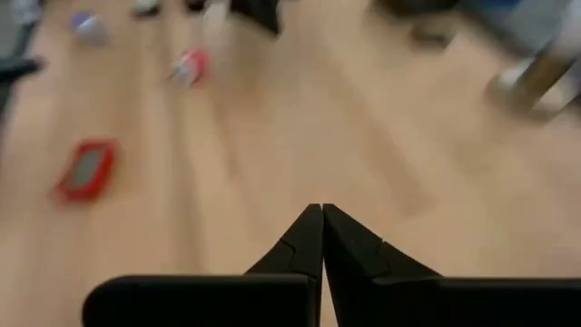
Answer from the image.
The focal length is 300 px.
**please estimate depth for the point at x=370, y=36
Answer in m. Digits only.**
0.521

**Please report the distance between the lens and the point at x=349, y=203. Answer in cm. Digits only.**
30.2

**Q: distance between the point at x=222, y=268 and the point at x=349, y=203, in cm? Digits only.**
13.8

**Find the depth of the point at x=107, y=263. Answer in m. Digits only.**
0.241

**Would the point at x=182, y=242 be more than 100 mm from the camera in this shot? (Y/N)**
Y

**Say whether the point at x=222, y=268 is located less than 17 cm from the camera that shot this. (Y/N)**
N

